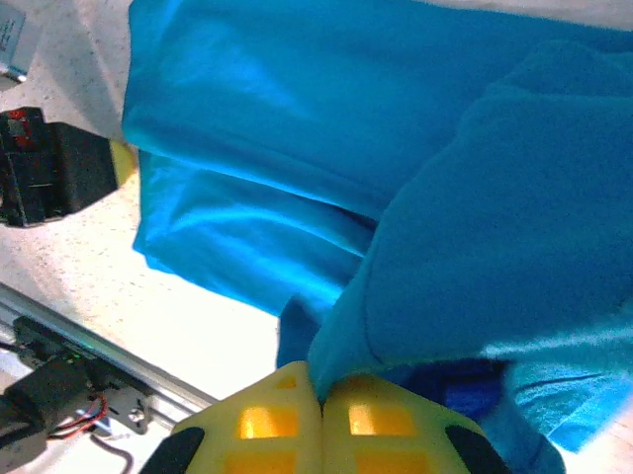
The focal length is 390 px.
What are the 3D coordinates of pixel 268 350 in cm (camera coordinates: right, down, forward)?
(-4.1, 9.1, 32.3)

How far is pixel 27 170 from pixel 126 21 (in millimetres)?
130

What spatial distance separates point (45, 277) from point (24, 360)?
5.16 inches

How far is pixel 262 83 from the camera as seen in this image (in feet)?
0.783

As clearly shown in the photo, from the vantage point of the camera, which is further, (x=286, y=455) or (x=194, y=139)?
(x=194, y=139)

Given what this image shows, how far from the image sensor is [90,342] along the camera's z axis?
0.422 m

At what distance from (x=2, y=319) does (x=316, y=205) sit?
0.469m

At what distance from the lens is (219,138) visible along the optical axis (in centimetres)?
26.1

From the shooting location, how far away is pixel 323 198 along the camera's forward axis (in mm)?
245

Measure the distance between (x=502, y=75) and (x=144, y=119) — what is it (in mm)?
234

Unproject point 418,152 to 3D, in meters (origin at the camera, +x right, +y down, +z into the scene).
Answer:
(0.057, -0.050, 0.218)

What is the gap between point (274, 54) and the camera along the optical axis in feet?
0.751

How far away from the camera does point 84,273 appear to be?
383 millimetres

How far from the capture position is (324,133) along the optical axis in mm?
234

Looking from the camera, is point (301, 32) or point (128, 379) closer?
point (301, 32)

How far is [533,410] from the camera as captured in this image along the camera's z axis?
0.723ft

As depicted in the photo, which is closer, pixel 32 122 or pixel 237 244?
pixel 32 122

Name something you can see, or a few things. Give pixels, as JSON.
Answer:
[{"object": "cloth", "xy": [476, 217]}]
